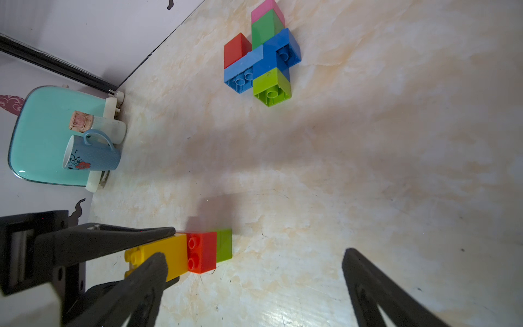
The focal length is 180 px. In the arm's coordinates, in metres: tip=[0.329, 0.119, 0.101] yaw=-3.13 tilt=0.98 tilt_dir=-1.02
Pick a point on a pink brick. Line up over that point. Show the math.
Pink brick: at (257, 12)
Going straight down, the gripper lands at: (317, 246)
Error right in the image: about -0.034 m
Error up in the image: about 0.250 m
Image right, in the arm's axes = (cos(yaw), sin(yaw)) = (cos(-3.13), sin(-3.13)) = (-1.000, -0.012)
Image up, in the arm's axes = (-sin(yaw), cos(yaw)) = (0.012, -1.000)
Move = error right * image right + error up * image up = -0.034 * (-1.000, -0.012) + 0.250 * (0.012, -1.000) = (0.037, -0.250) m
New position = tip + move = (0.329, 0.119) + (0.037, -0.250) = (0.366, -0.131) m
Length of the move = sqrt(0.037^2 + (-0.250)^2) = 0.253 m
Lined up before moving (within 0.02 m)? 0.253 >= 0.02, so no
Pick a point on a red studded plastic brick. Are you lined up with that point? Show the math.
Red studded plastic brick: at (202, 241)
Going straight down, the gripper lands at: (317, 246)
Error right in the image: about -0.090 m
Error up in the image: about 0.002 m
Image right, in the arm's axes = (cos(yaw), sin(yaw)) = (cos(-3.13), sin(-3.13)) = (-1.000, -0.012)
Image up, in the arm's axes = (-sin(yaw), cos(yaw)) = (0.012, -1.000)
Move = error right * image right + error up * image up = -0.090 * (-1.000, -0.012) + 0.002 * (0.012, -1.000) = (0.090, -0.001) m
New position = tip + move = (0.329, 0.119) + (0.090, -0.001) = (0.419, 0.118) m
Length of the move = sqrt(0.090^2 + (-0.001)^2) = 0.090 m
Lined up (within 0.02 m)? 0.090 >= 0.02, so no
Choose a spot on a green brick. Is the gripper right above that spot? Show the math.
Green brick: at (271, 85)
Going straight down, the gripper lands at: (317, 246)
Error right in the image: about -0.019 m
Error up in the image: about 0.145 m
Image right, in the arm's axes = (cos(yaw), sin(yaw)) = (cos(-3.13), sin(-3.13)) = (-1.000, -0.012)
Image up, in the arm's axes = (-sin(yaw), cos(yaw)) = (0.012, -1.000)
Move = error right * image right + error up * image up = -0.019 * (-1.000, -0.012) + 0.145 * (0.012, -1.000) = (0.021, -0.145) m
New position = tip + move = (0.329, 0.119) + (0.021, -0.145) = (0.350, -0.026) m
Length of the move = sqrt(0.021^2 + (-0.145)^2) = 0.147 m
Lined up (within 0.02 m)? 0.147 >= 0.02, so no
